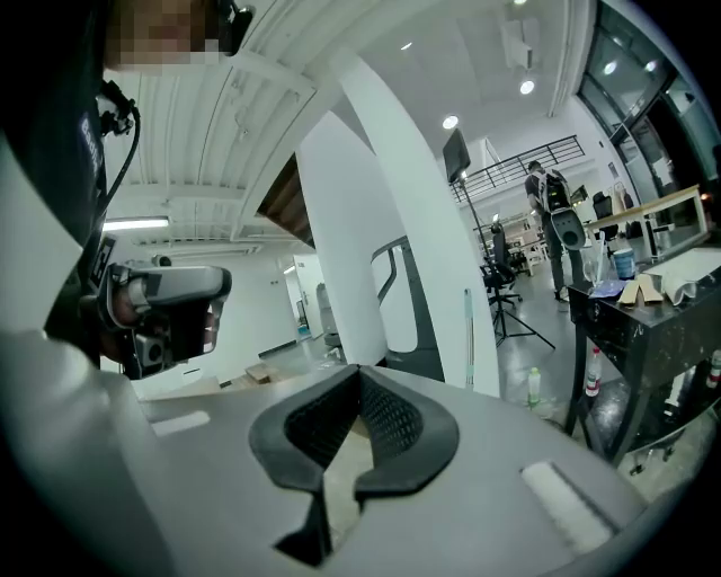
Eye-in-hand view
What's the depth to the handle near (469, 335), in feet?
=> 1.7 ft
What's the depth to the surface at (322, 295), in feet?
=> 8.9 ft
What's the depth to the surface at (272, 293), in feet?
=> 11.5 ft
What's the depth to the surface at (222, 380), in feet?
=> 7.5 ft
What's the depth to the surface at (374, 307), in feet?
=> 5.1 ft
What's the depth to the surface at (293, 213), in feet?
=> 8.2 ft
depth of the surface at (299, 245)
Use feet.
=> 14.1 ft
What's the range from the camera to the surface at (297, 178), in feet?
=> 6.3 ft
